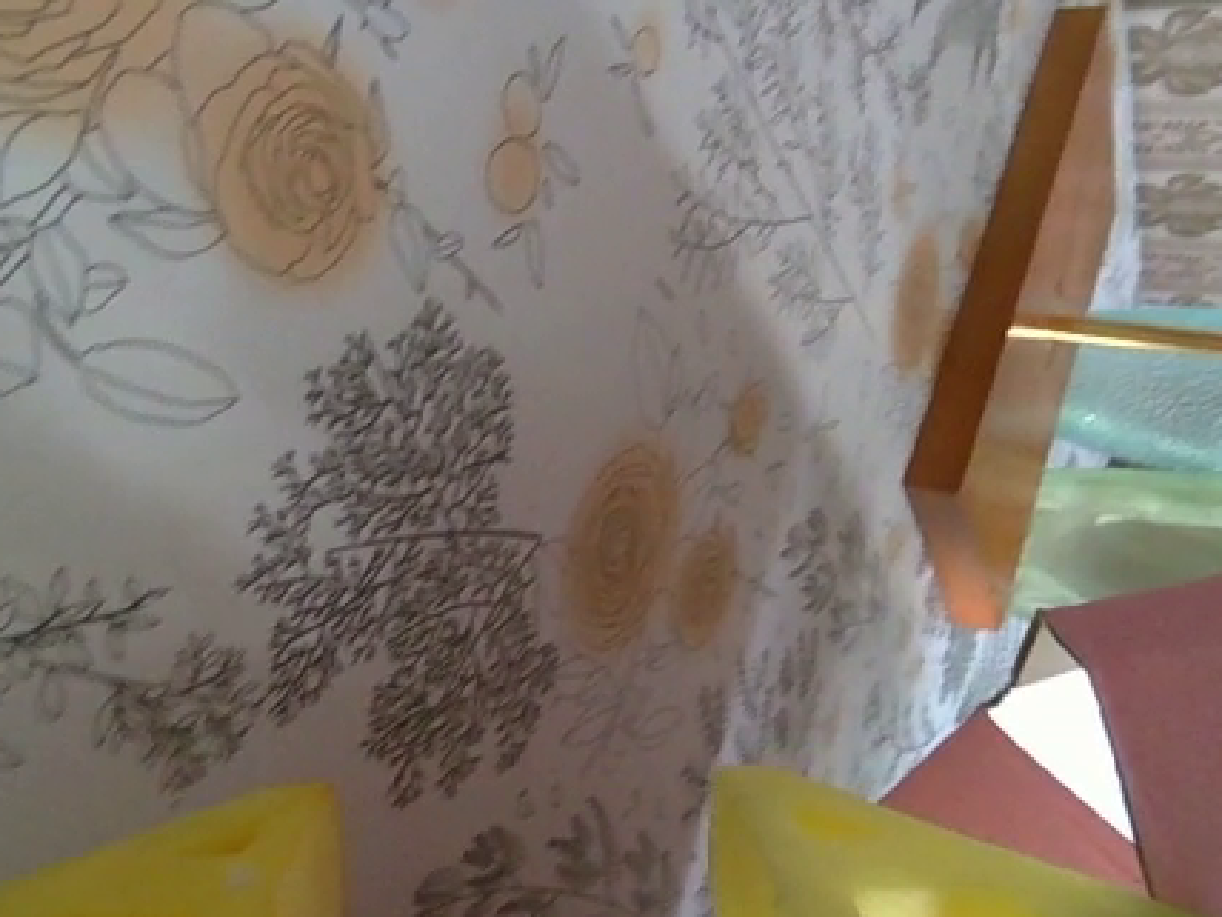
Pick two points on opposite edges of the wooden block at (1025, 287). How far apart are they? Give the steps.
Real size ≈ 22.8 cm
Endpoints: (942, 591), (1104, 5)
Size in pixels = √((1104 - 942)² + (591 - 5)²) = 608 px
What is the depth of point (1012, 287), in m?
0.37
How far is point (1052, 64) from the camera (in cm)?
41.1
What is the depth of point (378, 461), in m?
0.15
